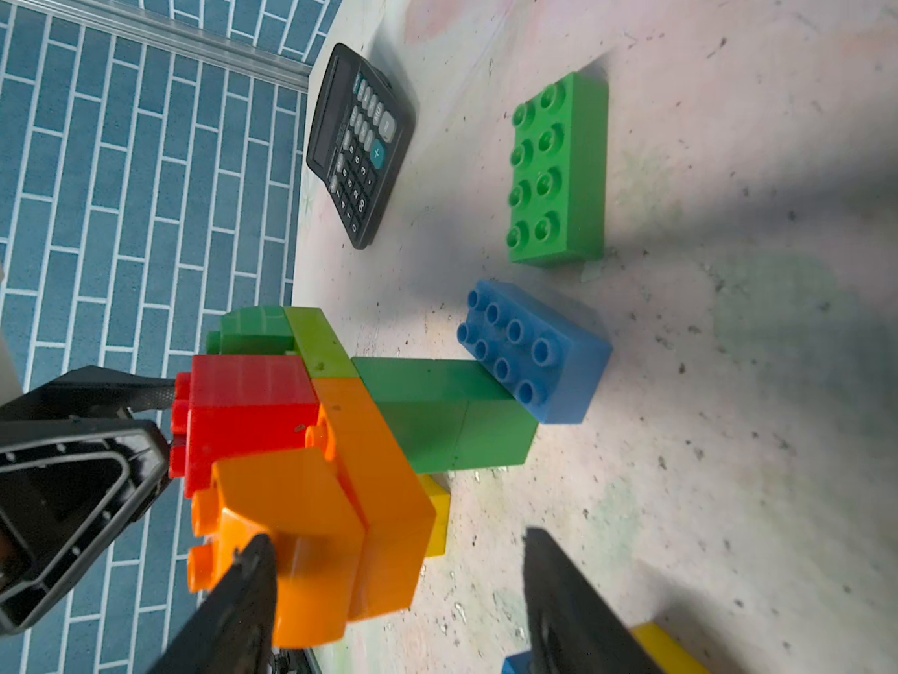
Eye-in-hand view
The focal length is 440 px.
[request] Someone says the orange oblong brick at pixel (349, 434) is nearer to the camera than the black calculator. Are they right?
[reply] yes
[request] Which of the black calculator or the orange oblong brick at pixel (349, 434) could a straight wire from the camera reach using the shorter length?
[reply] the orange oblong brick
